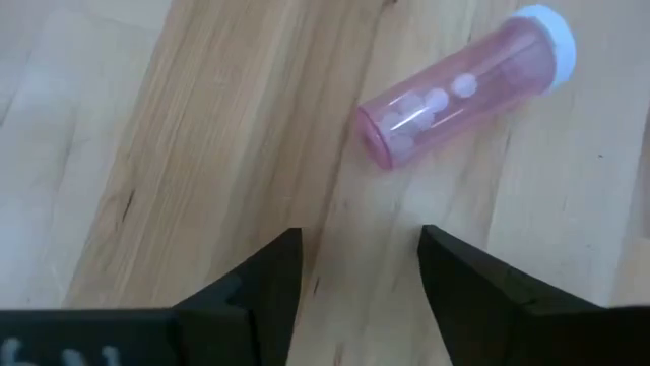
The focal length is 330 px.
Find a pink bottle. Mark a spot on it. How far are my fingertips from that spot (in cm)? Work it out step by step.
Where the fingertips would meet: at (361, 240), depth ≈ 10.9 cm
Pink bottle: at (462, 90), depth ≈ 11.0 cm
Ahead = object depth - fingertip depth = 11.0 - 10.9 = 0.1 cm
Right of the fingertips ≈ 3.4 cm
Down from the fingertips ≈ -5.0 cm
Straight-line distance = sqrt(ahead^2 + right^2 + down^2) = sqrt(0.1^2 + 3.4^2 + (-5.0)^2) = 6.0 cm
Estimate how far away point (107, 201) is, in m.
0.11
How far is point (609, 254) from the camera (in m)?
0.10
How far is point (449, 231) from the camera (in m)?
0.11
